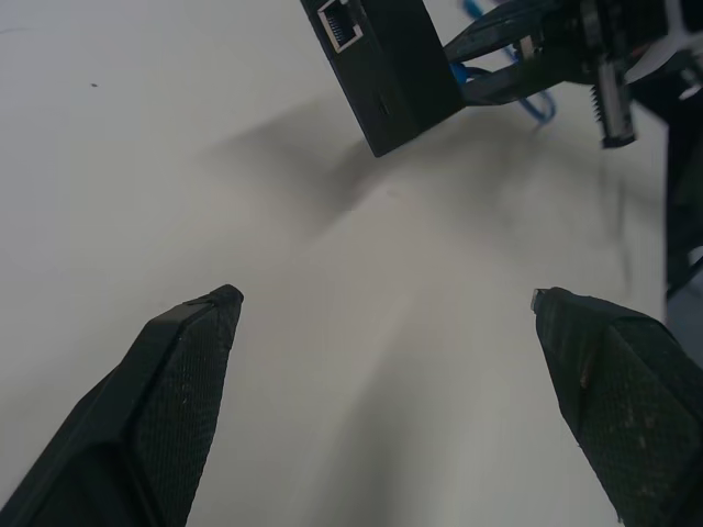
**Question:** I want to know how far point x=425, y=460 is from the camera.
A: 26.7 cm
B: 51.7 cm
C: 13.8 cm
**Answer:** C

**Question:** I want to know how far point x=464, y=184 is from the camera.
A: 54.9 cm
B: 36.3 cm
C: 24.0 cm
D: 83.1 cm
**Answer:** C

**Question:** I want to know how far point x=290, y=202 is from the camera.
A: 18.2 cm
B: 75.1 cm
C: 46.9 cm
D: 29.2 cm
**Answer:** A

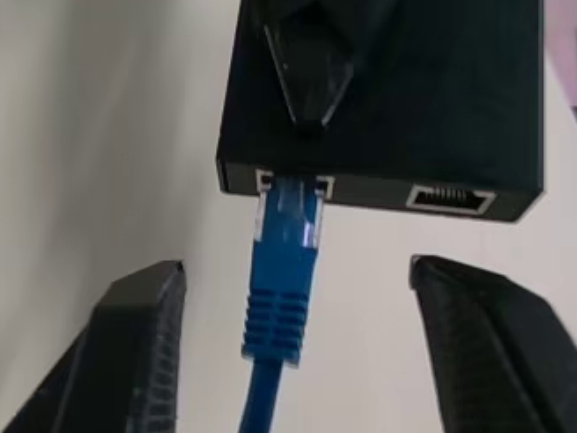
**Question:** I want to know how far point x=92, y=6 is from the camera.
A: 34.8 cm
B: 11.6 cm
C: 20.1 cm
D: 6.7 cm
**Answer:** C

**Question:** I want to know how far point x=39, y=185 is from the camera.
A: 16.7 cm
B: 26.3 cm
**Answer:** A

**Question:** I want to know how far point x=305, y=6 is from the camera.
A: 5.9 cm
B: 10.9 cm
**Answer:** B

